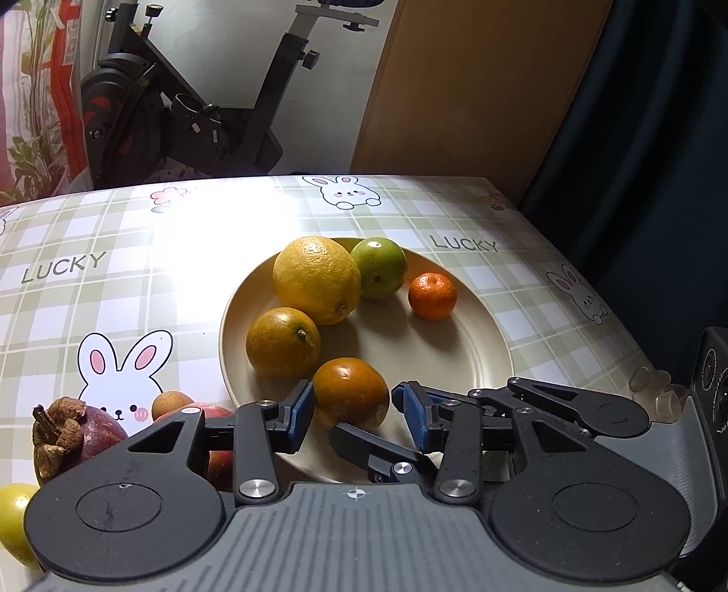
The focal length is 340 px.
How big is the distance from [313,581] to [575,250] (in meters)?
0.58

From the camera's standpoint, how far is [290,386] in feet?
0.64

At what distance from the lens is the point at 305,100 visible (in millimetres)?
1066

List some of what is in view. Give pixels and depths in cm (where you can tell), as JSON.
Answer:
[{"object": "yellow-green fruit", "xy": [14, 519]}, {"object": "red apple", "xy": [214, 456]}, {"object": "beige plate", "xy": [482, 364], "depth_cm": 23.5}, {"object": "mandarin", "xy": [432, 296], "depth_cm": 24.4}, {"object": "mangosteen", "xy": [78, 433], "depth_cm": 10.1}, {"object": "dark orange", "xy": [349, 390], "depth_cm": 14.2}]

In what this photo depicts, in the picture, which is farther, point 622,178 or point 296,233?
point 622,178

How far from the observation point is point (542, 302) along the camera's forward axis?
0.33 m

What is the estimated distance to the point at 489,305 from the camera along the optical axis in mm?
300

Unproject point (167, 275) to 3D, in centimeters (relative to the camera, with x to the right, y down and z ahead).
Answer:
(-14.9, -2.5, 23.8)

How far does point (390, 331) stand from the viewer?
24.6 centimetres

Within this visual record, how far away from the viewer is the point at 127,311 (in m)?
0.21

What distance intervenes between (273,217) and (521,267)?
0.28 metres

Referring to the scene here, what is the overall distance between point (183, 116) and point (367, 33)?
2.291ft

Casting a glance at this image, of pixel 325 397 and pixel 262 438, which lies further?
pixel 325 397

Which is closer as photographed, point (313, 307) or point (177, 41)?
point (313, 307)

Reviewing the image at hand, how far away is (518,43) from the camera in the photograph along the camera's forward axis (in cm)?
35.4

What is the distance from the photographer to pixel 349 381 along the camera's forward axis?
0.14m

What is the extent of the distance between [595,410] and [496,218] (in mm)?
346

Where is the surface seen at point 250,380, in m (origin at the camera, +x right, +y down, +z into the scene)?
(-0.062, 0.043, 0.188)
